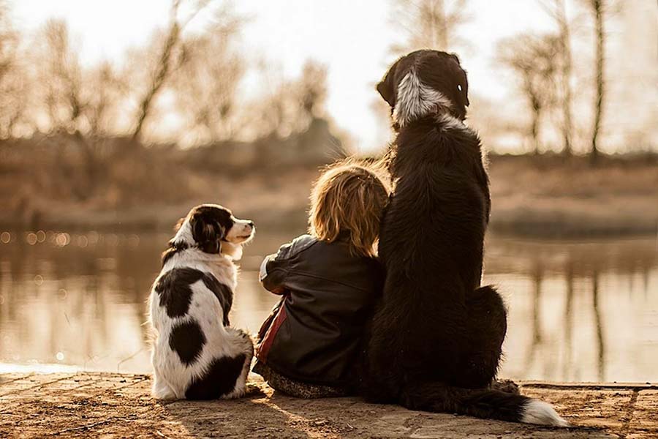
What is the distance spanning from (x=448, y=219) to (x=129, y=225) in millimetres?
20607

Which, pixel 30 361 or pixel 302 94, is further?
pixel 302 94

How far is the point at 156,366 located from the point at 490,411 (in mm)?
1966

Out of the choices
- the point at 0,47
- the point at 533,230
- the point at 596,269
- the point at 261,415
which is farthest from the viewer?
the point at 0,47

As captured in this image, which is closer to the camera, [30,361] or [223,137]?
[30,361]

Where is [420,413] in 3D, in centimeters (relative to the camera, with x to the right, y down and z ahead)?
(47, 101, 457)

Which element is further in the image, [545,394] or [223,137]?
[223,137]

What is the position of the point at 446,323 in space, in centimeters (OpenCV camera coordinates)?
(62, 55, 462)

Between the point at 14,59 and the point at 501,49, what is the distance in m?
15.2

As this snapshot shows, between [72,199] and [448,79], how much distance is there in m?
23.4

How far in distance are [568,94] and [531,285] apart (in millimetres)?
18477

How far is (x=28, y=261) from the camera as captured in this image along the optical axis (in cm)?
1627

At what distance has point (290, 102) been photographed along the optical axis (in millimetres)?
42000

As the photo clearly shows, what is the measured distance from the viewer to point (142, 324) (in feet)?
30.5

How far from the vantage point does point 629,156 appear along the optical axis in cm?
2783

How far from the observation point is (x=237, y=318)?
373 inches

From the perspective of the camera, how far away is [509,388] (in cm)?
502

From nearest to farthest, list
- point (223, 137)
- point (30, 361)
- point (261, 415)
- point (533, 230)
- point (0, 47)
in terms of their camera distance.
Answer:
point (261, 415), point (30, 361), point (533, 230), point (0, 47), point (223, 137)

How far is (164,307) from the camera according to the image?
198 inches

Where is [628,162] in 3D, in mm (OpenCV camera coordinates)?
(9297, -1760, 27297)

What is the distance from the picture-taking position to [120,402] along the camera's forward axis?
16.9ft

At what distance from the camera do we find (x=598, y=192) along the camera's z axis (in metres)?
24.0

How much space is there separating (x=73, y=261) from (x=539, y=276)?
8532 mm
